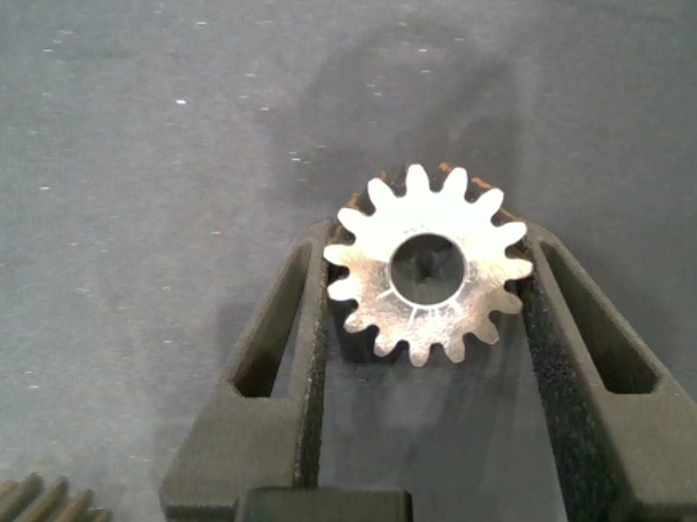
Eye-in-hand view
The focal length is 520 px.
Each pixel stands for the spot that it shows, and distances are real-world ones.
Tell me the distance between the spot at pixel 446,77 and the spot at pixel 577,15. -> 3.2 centimeters or so.
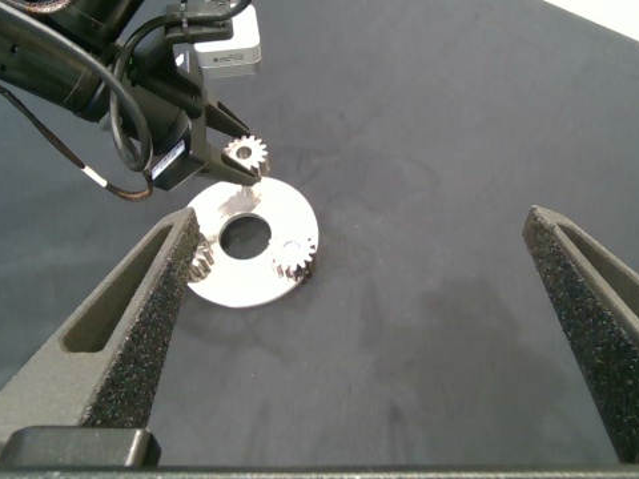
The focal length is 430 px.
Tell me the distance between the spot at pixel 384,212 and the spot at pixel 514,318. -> 15.4 centimeters or so.
